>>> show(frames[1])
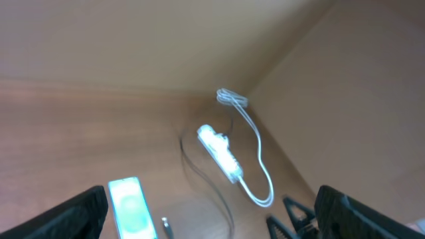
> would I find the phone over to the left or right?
Left.
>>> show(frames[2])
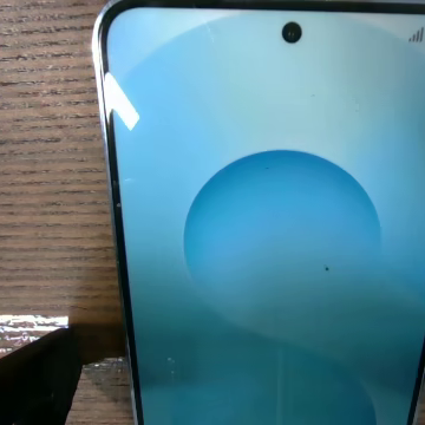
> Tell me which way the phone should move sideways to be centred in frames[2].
Left.
